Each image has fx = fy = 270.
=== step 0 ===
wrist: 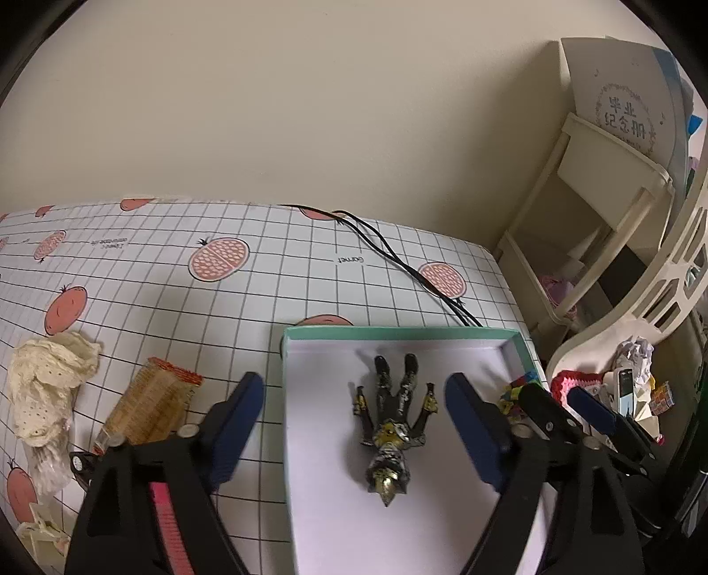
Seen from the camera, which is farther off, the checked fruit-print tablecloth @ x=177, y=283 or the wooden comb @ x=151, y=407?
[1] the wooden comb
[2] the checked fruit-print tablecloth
[2]
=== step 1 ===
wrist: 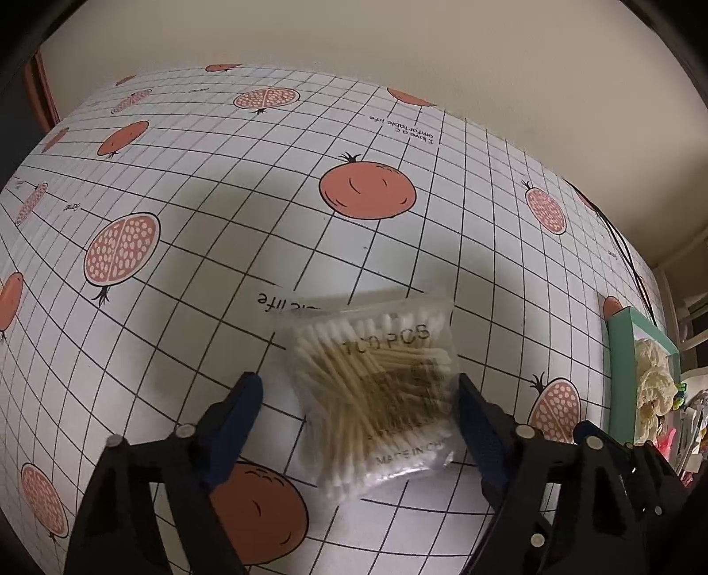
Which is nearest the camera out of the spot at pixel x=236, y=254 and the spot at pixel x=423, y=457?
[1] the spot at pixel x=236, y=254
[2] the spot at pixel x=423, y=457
[2]
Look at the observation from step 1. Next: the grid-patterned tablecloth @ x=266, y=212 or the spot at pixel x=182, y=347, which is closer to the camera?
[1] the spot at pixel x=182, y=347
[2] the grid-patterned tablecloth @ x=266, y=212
[1]
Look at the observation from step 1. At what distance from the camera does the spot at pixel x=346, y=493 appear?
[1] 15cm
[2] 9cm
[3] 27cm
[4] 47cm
[2]
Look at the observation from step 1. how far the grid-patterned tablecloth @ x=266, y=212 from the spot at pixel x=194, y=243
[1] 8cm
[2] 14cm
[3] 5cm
[3]
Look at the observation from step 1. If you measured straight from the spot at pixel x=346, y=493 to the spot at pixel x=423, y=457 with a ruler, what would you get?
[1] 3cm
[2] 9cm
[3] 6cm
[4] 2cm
[1]
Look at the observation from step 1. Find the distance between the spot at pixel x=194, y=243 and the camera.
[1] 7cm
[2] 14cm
[2]
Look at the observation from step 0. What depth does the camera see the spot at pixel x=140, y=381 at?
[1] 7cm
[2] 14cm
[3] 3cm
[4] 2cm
[2]
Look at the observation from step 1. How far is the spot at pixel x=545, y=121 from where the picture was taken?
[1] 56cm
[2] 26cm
[2]
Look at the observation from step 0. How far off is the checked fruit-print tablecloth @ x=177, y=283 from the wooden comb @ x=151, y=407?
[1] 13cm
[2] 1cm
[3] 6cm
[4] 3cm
[1]
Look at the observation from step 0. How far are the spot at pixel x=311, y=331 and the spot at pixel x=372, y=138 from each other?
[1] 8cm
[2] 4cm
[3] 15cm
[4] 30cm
[4]
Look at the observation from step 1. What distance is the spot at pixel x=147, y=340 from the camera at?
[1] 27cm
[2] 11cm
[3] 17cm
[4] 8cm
[2]
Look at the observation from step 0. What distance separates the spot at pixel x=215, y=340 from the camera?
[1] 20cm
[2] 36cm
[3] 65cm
[1]
